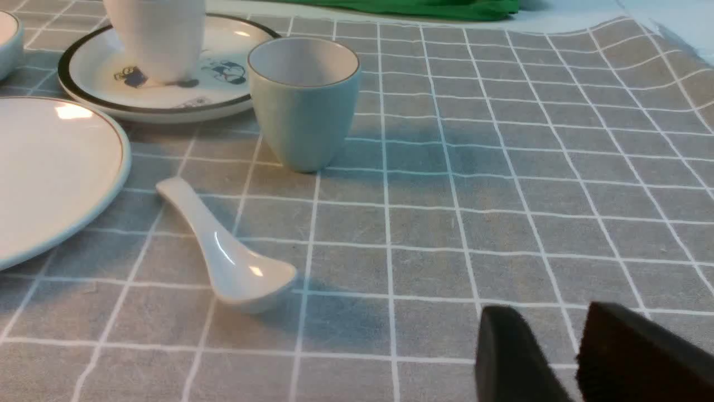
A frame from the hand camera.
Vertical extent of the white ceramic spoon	0.028 metres
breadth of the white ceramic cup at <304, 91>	0.067 metres
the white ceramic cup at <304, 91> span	0.094 metres
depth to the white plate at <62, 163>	0.345 metres
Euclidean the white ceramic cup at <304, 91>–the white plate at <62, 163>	0.177 metres
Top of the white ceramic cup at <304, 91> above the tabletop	0.077 metres
